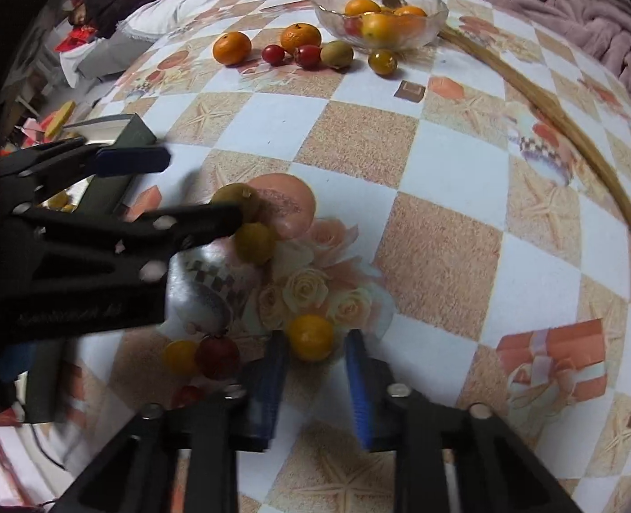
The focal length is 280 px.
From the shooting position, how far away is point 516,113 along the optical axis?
154 mm

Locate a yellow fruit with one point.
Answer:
(180,356)

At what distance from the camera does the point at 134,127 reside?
0.17 meters

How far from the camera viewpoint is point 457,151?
15.0 centimetres

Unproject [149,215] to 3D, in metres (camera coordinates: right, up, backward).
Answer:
(-0.060, 0.016, -0.087)

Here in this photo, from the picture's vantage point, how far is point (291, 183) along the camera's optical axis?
0.16 meters

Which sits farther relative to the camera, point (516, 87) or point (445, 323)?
point (516, 87)

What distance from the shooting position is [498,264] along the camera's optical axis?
0.409 ft

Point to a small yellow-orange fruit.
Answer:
(310,338)

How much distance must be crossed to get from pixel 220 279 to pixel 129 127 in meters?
0.15

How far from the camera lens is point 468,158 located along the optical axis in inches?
5.77

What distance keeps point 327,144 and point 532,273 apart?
0.477 ft

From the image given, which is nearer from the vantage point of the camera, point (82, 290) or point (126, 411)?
point (82, 290)

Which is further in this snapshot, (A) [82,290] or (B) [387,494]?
(B) [387,494]

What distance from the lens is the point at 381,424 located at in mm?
66

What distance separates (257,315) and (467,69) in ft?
0.85

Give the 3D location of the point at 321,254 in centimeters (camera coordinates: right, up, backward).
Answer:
(0.3, 0.1, -14.3)

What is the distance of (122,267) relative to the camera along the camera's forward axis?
0.07m

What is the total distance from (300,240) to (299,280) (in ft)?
0.07

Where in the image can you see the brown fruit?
[232,196]
